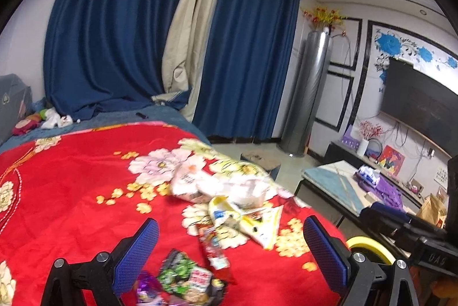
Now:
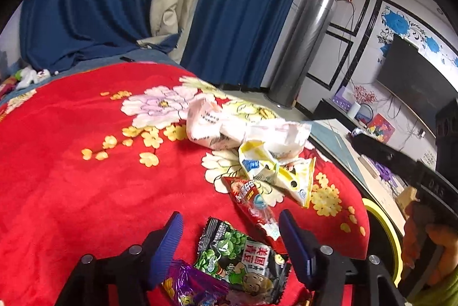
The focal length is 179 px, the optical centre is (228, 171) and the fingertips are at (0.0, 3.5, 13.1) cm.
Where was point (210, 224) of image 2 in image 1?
[172, 253]
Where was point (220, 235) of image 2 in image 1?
[178, 261]
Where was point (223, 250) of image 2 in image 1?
[178, 271]
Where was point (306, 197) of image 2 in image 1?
[269, 240]
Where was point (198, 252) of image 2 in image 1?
[160, 270]
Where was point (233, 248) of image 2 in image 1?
[185, 270]
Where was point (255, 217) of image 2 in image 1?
[209, 252]
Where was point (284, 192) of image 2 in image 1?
[248, 236]
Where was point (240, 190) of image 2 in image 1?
[204, 233]
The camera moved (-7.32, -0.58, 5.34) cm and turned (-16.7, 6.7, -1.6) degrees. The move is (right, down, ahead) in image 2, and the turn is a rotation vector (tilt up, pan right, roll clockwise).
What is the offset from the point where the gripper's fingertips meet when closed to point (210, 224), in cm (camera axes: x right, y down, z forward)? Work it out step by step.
Same point in image 1: (172, 253)
Lens distortion: too large to triangulate
Estimated depth ≈ 13.7 cm
Right of the camera = (x − centre x) × depth / focal length = (210 − 228) × 13.7 / 179 = -1.4 cm
Down from the camera = (y − centre y) × depth / focal length = (224 − 171) × 13.7 / 179 = 4.1 cm
Offset = (right, down, depth) − fingertips = (-1.4, 4.1, 13.7) − (0.0, 3.5, 13.1) = (-1.4, 0.6, 0.6) cm
Would closing now pinch that exact spot? yes
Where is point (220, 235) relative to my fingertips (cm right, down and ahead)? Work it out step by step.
Same point in image 1: (178, 261)
Lens distortion: too large to triangulate
Estimated depth ≈ 13.3 cm
Right of the camera ≈ -0.6 cm
Down from the camera ≈ 5.0 cm
Offset = (right, down, depth) − fingertips = (-0.6, 5.0, 13.3) − (0.0, 3.5, 13.1) = (-0.6, 1.5, 0.2) cm
Would closing now pinch that exact spot? maybe
